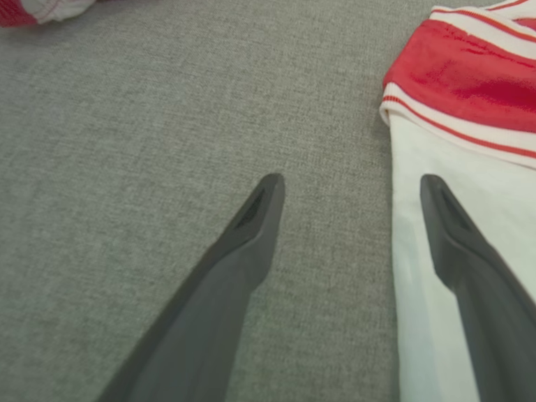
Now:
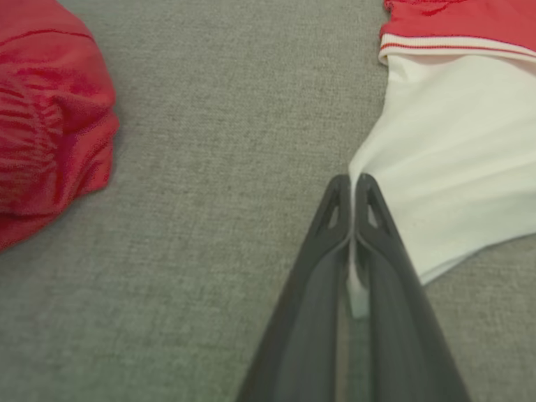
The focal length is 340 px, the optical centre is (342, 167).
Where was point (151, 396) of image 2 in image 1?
[227, 55]
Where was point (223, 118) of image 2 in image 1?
out of view
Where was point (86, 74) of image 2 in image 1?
out of view
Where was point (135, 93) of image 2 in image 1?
out of view
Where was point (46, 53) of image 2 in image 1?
out of view
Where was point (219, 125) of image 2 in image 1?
out of view
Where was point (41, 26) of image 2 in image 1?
out of view
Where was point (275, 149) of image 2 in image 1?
out of view
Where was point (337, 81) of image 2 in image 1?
out of view
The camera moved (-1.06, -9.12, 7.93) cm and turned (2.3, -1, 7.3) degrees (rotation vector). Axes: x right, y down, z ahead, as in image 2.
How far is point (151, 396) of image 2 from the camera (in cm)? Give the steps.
In image 1: (227, 55)
Lens distortion: too large to triangulate
Depth ≈ 7.7 cm
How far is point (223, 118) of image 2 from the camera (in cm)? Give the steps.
In image 1: out of view, so can't triangulate
Depth ≈ 13.1 cm
